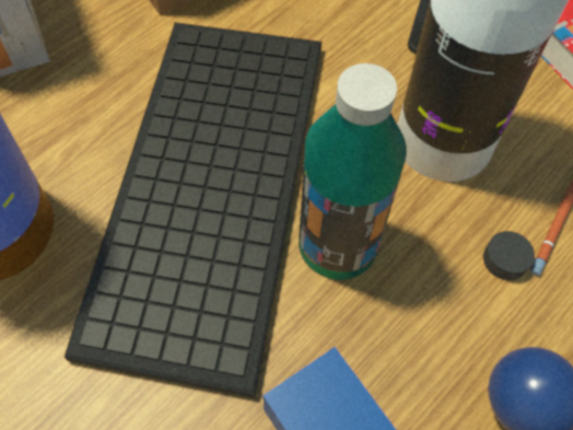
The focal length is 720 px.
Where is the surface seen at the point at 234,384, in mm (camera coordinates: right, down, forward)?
(-34, 109, 470)

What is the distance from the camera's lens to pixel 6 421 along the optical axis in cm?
46.9

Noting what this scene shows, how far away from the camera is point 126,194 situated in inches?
20.98

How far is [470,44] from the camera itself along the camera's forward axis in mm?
426

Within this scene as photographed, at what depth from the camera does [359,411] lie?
0.439 metres

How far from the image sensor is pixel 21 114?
582 mm

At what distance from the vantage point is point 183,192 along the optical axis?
0.531 meters

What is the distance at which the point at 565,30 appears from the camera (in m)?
0.592

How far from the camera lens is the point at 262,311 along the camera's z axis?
1.619 feet

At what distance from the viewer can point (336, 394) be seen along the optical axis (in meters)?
0.443
